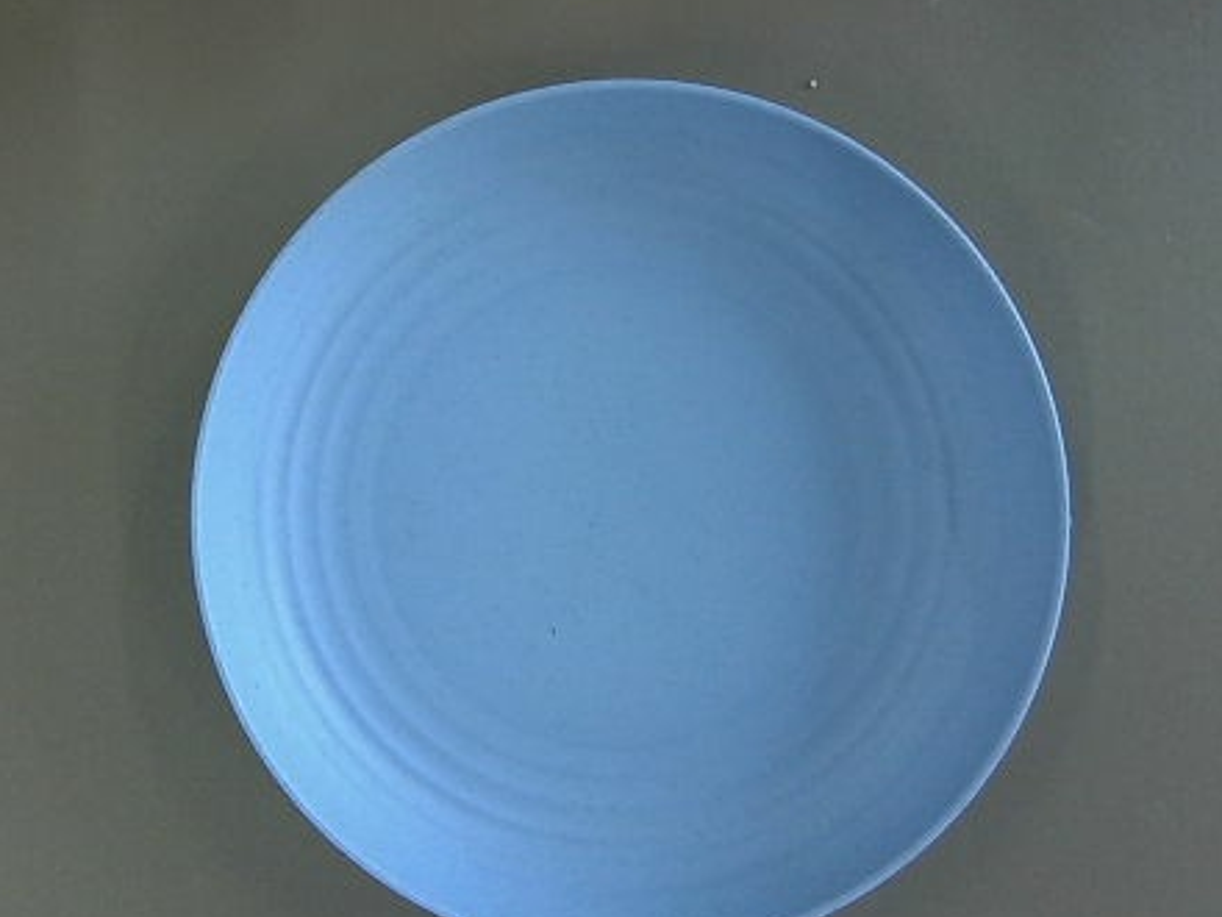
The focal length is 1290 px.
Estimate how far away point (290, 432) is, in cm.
35.0
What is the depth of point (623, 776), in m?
0.35
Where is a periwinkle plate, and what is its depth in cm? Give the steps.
Pixel: (626, 526)
Edge pixels: (193, 521), (1070, 521)
Size in pixels = 1070 - 193 = 877 px
True size ≈ 22.9 cm
Depth = focal length * true size / size in pixels = 1290 * 22.9 / 877 = 33.7 cm
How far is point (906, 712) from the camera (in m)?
0.34
